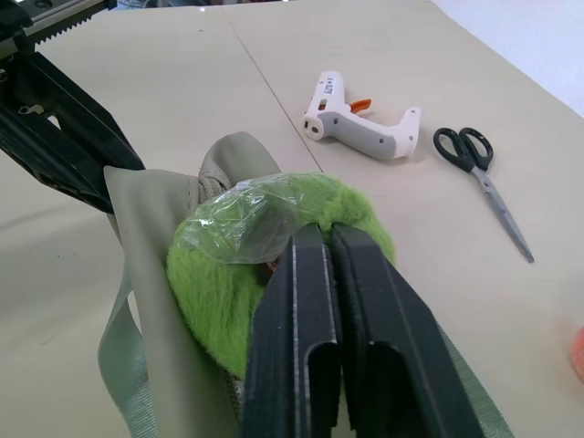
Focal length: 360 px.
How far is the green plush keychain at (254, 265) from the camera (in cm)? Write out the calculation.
Actual span: about 6.1 cm
Opposite edges: (185, 319), (354, 189)
Span in pixels = sqrt((354 - 185)^2 + (319 - 189)^2) = 213 px
Distance = focal length * actual span / span in pixels = 360 * 6.1 / 213 = 10.3 cm
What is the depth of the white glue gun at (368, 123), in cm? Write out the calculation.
Actual span: about 12.6 cm
Opposite edges: (311, 100), (416, 142)
Span in pixels = sqrt((416 - 311)^2 + (142 - 100)^2) = 113 px
Distance = focal length * actual span / span in pixels = 360 * 12.6 / 113 = 40.1 cm
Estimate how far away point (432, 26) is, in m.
0.636
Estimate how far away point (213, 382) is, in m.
0.098
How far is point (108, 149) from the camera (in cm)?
14.2
